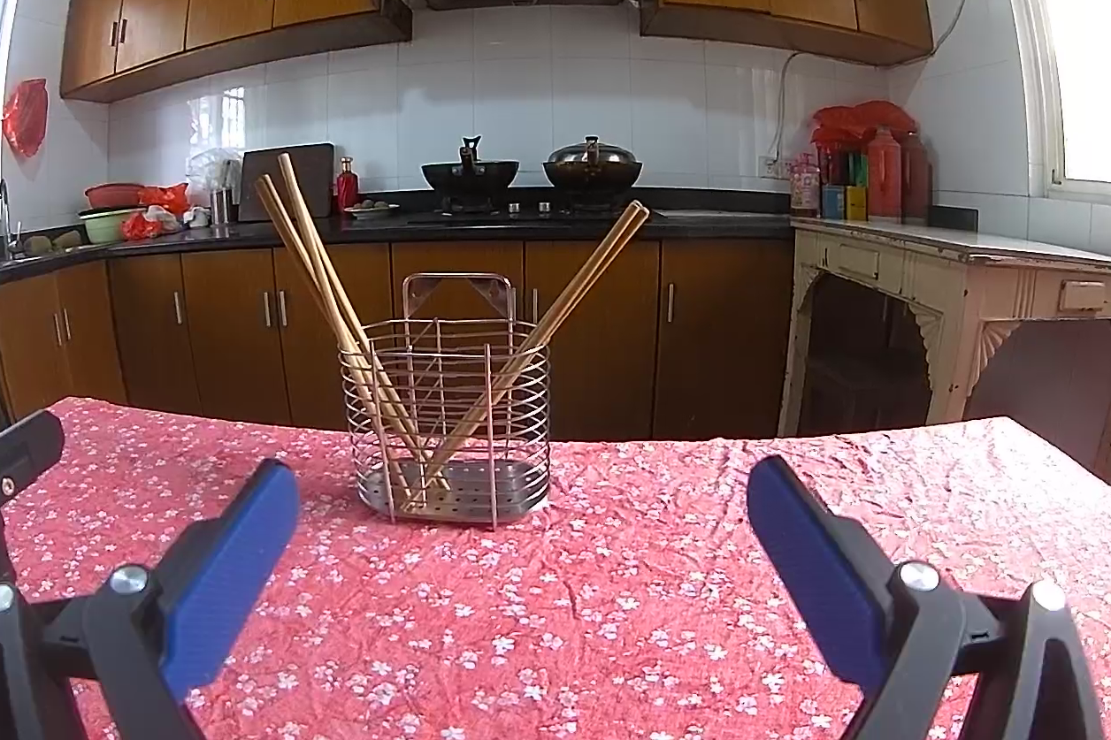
How long is it, the pot at (593, 170)? Use centimetres. Leave out the unit. -> 26.8
what is distance of the red flowered cloth at (597, 689) to the camera
Use centimetres. Leave out the unit. -> 22.1
Which object, the chopstick at (637, 214) or the pot at (593, 170), has more distance to the camera? -> pot
